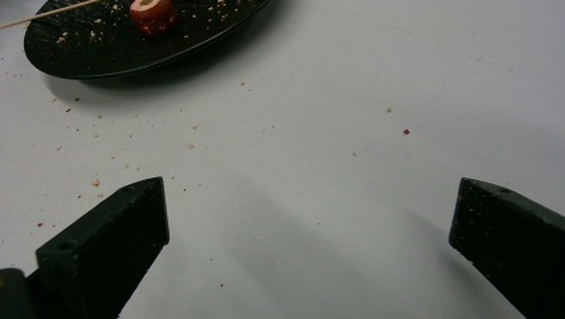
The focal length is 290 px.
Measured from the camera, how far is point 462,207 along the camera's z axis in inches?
3.23

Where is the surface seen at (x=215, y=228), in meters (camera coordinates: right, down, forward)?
(-0.029, 0.030, 0.125)

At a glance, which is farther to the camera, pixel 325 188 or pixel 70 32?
pixel 70 32

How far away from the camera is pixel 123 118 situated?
17.7 cm

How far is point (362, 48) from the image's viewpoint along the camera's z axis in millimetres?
173

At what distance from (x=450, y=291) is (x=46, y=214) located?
0.184 meters

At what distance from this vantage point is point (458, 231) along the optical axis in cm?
8.4

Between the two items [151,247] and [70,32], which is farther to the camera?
[70,32]

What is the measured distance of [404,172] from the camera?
12.4 cm

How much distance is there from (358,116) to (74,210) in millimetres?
150

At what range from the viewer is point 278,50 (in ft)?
0.614

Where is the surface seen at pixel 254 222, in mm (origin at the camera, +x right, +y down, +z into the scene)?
(-12, 27, 124)

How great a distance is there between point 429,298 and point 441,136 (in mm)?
70

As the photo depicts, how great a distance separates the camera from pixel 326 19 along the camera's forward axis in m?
0.196

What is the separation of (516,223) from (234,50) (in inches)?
7.05

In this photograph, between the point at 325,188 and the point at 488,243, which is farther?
the point at 325,188

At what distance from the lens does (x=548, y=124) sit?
0.124 metres
